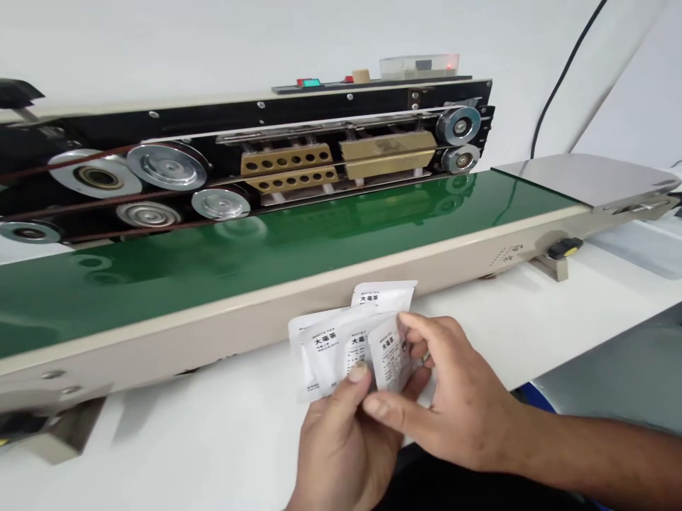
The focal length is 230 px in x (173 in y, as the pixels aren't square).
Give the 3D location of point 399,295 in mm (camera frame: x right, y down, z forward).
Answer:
(55, 49, 204)

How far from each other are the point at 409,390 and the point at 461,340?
8.9cm

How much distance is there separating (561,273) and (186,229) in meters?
0.452

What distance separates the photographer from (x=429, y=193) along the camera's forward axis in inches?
12.27

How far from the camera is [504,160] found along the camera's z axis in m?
0.503

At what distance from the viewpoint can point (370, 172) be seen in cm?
27.3

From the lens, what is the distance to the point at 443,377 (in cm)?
15.1

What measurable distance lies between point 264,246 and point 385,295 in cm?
20.1

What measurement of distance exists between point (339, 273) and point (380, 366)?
10.0 cm

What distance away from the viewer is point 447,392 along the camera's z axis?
5.75 inches

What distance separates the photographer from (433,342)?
165 millimetres

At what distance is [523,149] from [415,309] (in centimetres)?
61.8

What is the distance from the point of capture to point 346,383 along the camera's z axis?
0.554 feet

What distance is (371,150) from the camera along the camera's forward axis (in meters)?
0.247

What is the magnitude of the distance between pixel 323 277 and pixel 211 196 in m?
0.182

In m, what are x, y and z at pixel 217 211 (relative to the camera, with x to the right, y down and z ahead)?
(-0.124, -0.060, 0.273)

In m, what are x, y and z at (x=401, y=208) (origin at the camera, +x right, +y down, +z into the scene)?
(0.090, -0.093, 0.327)

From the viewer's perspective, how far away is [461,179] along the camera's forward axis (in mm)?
297
